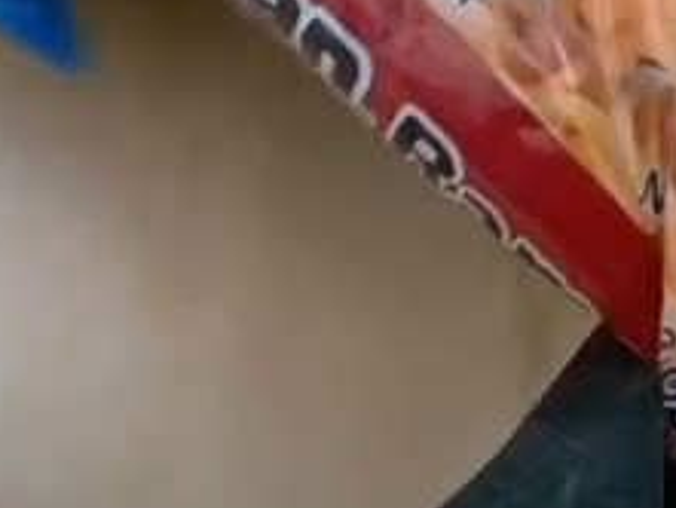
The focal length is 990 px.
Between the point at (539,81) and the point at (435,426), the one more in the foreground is the point at (539,81).
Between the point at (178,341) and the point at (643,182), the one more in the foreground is the point at (643,182).
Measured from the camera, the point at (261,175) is 13 centimetres away.
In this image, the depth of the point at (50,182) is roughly 13 centimetres.
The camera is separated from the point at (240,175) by 13 centimetres.
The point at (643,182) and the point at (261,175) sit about 6 centimetres from each other.
